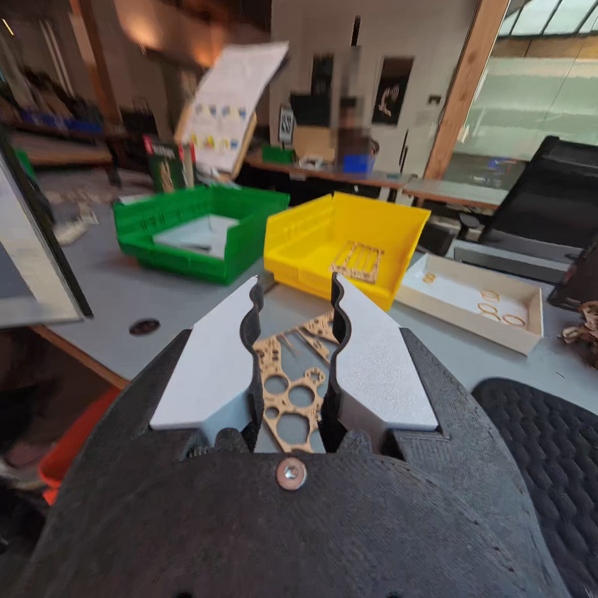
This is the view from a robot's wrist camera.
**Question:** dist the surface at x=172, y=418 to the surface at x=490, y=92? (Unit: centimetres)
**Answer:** Just about 453.1 cm.

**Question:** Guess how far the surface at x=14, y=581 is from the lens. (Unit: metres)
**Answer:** About 0.245 m.

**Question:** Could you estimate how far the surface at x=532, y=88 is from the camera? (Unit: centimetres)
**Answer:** 287.4 cm from the camera.

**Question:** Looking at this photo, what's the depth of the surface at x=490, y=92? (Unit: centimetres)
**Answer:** I'd estimate 302.0 cm.

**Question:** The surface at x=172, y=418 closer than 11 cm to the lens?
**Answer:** Yes

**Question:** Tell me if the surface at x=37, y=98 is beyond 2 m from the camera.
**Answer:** Yes

